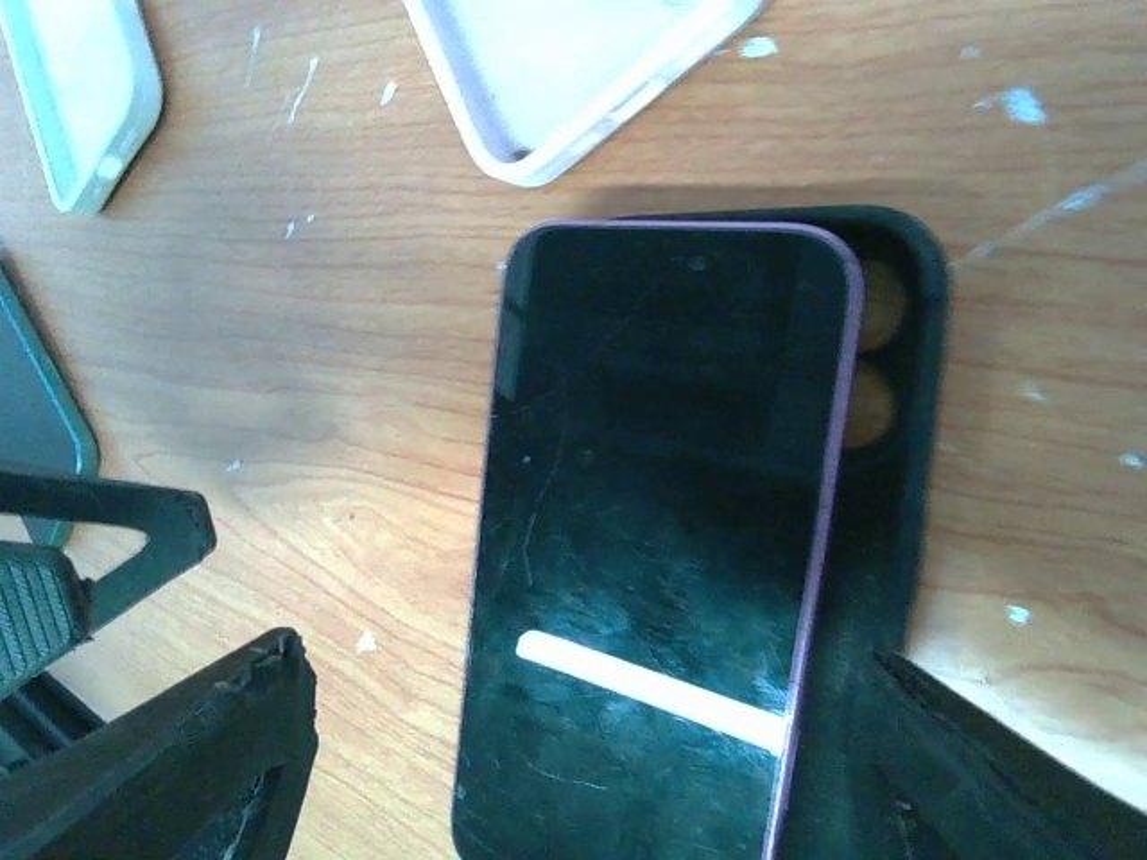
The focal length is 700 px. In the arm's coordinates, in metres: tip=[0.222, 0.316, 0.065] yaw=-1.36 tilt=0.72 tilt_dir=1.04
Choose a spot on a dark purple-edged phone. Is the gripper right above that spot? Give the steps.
Dark purple-edged phone: at (674, 366)
Going straight down, the gripper lands at: (698, 600)
Error right in the picture ≈ -0.004 m
Error up in the picture ≈ 0.043 m
Picture right, in the arm's axes = (cos(yaw), sin(yaw)) = (cos(-1.36), sin(-1.36)) = (0.209, -0.978)
Picture up, in the arm's axes = (-sin(yaw), cos(yaw)) = (0.978, 0.209)
Move = error right × picture right + error up × picture up = -0.004 × (0.209, -0.978) + 0.043 × (0.978, 0.209) = (0.041, 0.013) m
Target = tip + move = (0.222, 0.316) + (0.041, 0.013) = (0.263, 0.329) m
Length of the move = √(0.041² + 0.013²) = 0.043 m
Lined up (within 0.02 m)? 0.043 ≥ 0.02, so no
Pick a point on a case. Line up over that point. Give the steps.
Case: at (540, 79)
Going straight down, the gripper lands at: (698, 600)
Error right in the picture ≈ -0.043 m
Error up in the picture ≈ 0.110 m
Picture right, in the arm's axes = (cos(yaw), sin(yaw)) = (cos(-1.36), sin(-1.36)) = (0.209, -0.978)
Picture up, in the arm's axes = (-sin(yaw), cos(yaw)) = (0.978, 0.209)
Move = error right × picture right + error up × picture up = -0.043 × (0.209, -0.978) + 0.110 × (0.978, 0.209) = (0.099, 0.065) m
Target = tip + move = (0.222, 0.316) + (0.099, 0.065) = (0.321, 0.381) m
Length of the move = √(0.099² + 0.065²) = 0.118 m
Lined up already (within 0.02 m)? 0.118 ≥ 0.02, so no
